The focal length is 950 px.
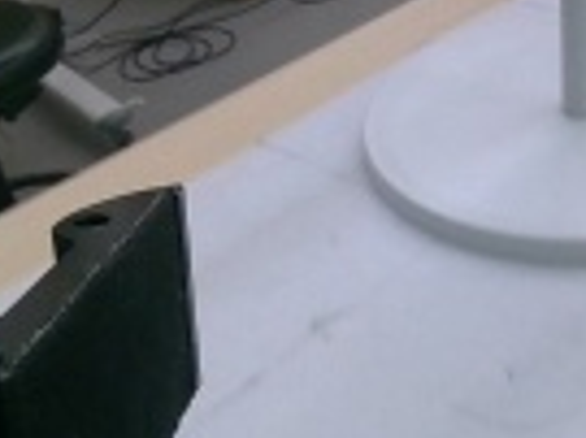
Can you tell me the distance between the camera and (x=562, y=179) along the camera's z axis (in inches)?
15.49

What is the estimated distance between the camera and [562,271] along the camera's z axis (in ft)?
1.185

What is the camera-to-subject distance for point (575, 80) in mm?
421

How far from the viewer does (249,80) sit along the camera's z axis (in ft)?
6.543

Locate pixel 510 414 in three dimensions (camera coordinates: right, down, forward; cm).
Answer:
(7.3, 6.5, 30.8)

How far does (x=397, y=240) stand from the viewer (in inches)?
15.64

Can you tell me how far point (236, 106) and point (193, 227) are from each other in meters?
0.126

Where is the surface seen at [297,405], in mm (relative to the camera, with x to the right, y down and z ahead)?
(3, 64, 331)

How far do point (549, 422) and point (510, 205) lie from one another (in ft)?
0.363

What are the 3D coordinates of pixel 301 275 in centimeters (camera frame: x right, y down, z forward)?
(0.5, 2.3, 39.1)

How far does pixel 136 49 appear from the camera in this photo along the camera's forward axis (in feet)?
7.254

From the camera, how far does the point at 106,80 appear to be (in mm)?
2105

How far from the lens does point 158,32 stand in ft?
7.445

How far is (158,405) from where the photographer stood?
95 millimetres

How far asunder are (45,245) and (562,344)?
0.239 meters

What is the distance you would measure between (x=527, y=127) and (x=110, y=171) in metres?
0.217
